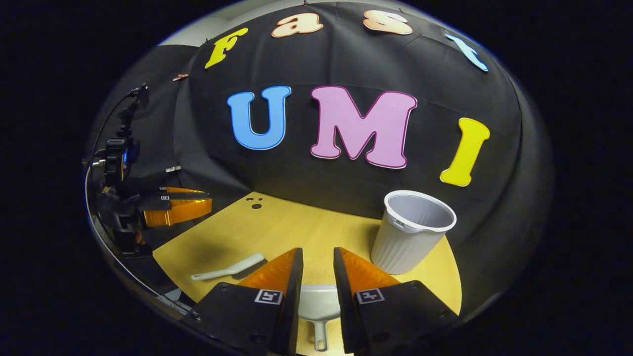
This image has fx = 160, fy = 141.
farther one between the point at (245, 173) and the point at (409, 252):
The point at (245, 173)
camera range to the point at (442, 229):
25 centimeters
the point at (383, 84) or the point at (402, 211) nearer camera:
The point at (383, 84)
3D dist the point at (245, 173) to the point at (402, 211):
69 centimeters
